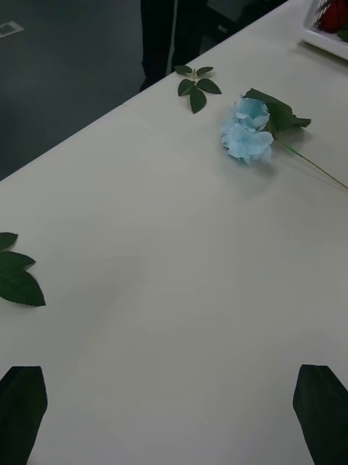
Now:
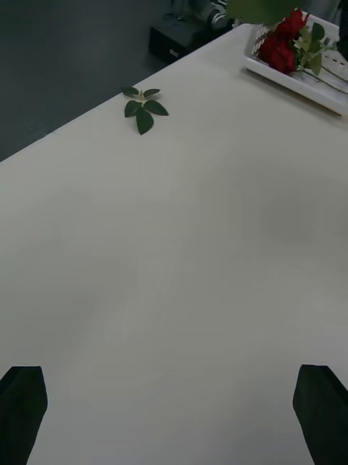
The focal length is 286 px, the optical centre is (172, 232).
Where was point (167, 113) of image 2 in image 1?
[220, 92]
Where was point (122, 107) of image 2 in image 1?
[176, 86]
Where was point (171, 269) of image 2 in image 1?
[222, 244]
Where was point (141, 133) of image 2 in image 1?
[194, 112]
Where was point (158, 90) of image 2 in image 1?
[211, 68]
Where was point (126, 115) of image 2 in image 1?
[179, 94]
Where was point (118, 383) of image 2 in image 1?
[172, 343]
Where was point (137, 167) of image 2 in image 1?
[190, 145]
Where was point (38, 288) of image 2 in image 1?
[101, 254]
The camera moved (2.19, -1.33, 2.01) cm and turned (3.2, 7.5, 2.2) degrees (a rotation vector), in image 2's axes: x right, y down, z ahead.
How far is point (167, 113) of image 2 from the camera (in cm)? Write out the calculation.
In image 1: (220, 92)
Lens distortion: small
Without the rotation = (220, 92) rotated by (-3.2, -7.5, -2.2) degrees = (177, 112)
Shift in x = 177 - 167 = 10 px
Pixels from centre = 177 - 172 = 5 px
Depth = (focal length * move right - pixels from centre * move ahead) / shift = (286 * 2.19 - 5 * 2.01) / 10 = (626.34 - 10.05) / 10 = 616.29 / 10 = 61.6 cm
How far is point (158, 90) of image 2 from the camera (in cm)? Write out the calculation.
In image 1: (211, 68)
Lens distortion: small
Without the rotation = (211, 68) rotated by (-3.2, -7.5, -2.2) degrees = (167, 89)
Shift in x = 167 - 158 = 9 px, too small to triangulate
Estimated depth: about 64.3 cm
